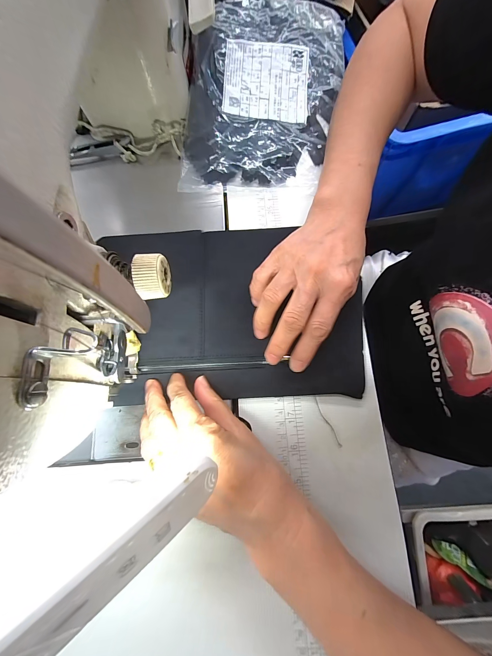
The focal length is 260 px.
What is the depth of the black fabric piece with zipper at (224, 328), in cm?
24.0
